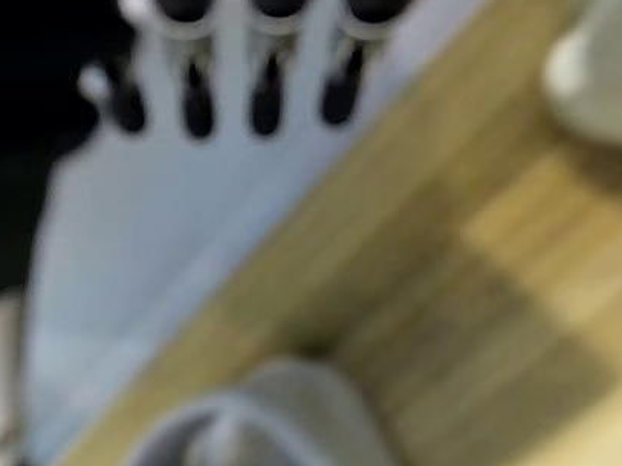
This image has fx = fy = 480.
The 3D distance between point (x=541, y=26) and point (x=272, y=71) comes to 0.139 metres.
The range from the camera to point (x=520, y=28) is 0.229 metres.
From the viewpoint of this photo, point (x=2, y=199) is 0.102 metres away.
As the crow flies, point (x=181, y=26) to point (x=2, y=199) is 0.063 metres.
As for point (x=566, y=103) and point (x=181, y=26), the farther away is point (x=566, y=103).
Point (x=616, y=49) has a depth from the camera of 0.201 metres.
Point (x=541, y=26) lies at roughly 0.230 metres from the camera.
